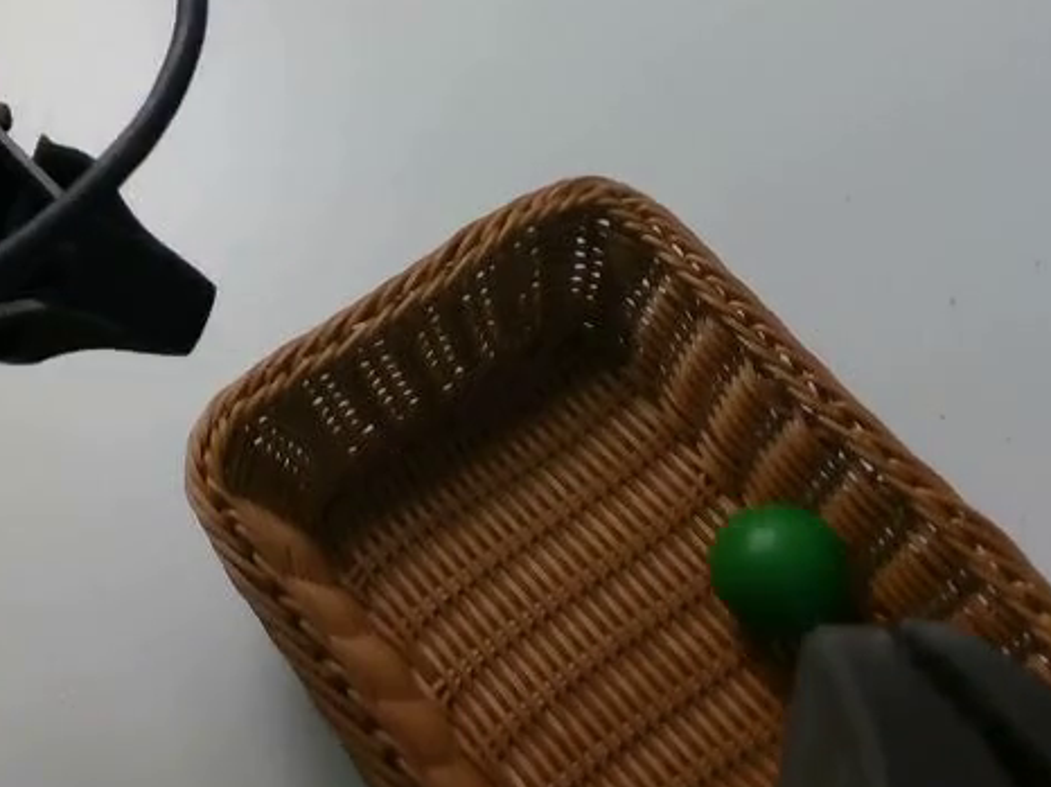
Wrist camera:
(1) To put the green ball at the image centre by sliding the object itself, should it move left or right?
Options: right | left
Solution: left
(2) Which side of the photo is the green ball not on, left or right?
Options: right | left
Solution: left
